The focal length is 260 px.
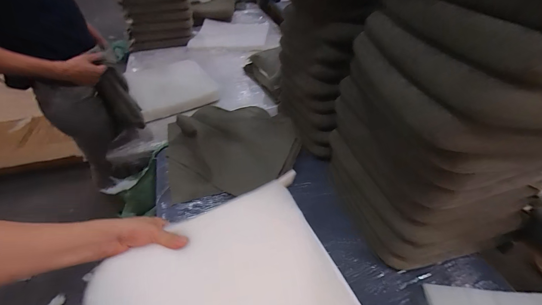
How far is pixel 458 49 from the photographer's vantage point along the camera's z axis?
40.0cm

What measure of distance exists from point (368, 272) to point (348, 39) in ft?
2.11

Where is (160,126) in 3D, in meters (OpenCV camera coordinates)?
(-0.519, -0.122, 1.227)

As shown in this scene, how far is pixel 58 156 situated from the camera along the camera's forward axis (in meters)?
1.80

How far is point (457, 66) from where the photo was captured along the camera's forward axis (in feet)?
1.31

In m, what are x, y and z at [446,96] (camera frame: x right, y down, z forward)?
(0.278, -0.088, 0.414)

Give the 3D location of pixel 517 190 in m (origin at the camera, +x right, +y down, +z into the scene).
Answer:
(0.593, 0.091, 0.627)

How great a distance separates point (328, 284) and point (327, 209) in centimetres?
39.7

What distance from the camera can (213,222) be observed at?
1.710ft

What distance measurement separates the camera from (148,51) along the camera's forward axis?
1860 mm

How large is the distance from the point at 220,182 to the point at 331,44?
584mm

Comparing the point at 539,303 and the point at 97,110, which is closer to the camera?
the point at 539,303

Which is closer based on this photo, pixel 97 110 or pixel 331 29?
pixel 331 29

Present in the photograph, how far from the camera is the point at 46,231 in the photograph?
1.294 ft

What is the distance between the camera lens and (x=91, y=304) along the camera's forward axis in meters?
0.41

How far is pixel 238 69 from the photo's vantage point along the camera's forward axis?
5.397 ft

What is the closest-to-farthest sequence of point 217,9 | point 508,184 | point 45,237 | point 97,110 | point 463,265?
point 45,237 → point 508,184 → point 463,265 → point 97,110 → point 217,9

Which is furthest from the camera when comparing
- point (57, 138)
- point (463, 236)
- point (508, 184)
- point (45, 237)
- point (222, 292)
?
point (57, 138)

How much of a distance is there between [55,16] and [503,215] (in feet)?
4.77

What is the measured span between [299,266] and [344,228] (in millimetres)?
356

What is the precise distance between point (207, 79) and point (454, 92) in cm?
129.9

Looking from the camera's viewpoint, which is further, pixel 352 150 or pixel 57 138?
pixel 57 138

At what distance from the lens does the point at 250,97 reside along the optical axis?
4.633 feet
